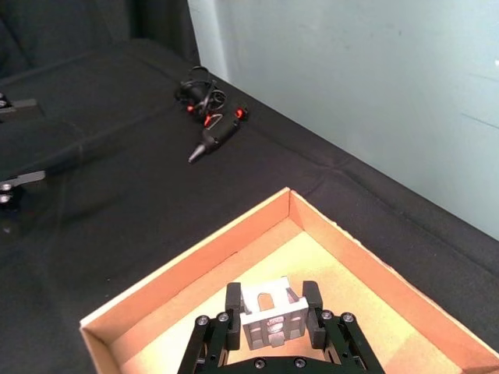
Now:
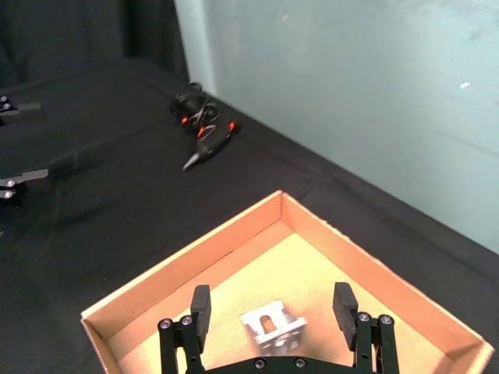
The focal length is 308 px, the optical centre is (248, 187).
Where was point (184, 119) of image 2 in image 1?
[190, 107]
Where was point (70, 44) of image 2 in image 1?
[75, 26]
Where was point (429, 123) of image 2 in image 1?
[454, 105]
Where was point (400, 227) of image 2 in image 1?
[418, 225]
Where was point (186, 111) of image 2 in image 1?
[192, 99]
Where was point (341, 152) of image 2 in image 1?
[358, 135]
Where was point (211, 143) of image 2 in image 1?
[218, 133]
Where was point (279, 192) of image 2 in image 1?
[287, 189]
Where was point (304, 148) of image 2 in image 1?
[316, 137]
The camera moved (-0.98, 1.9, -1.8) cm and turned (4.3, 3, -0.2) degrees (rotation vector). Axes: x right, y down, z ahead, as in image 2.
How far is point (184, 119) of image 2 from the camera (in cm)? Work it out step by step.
In image 1: (190, 107)
Lens distortion: small
With the camera's turn undone = (190, 107) rotated by (-4.3, -3, 0.2) degrees = (174, 130)
Disparity in y = 130 - 119 = 11 px
Pixels from centre = 130 - 187 = -57 px
Depth = (focal length · move down - pixels from centre · move ahead) / disparity = (308 · 1.9 - (-57) · (-1.8)) / 11 = (585.2 - 102.6) / 11 = 482.6 / 11 = 43.9 cm
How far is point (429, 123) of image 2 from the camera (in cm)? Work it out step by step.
In image 1: (454, 105)
Lens distortion: small
With the camera's turn undone = (454, 105) rotated by (-4.3, -3, 0.2) degrees = (429, 132)
Disparity in y = 132 - 123 = 9 px, too small to triangulate
Estimated depth ≈ 55.0 cm
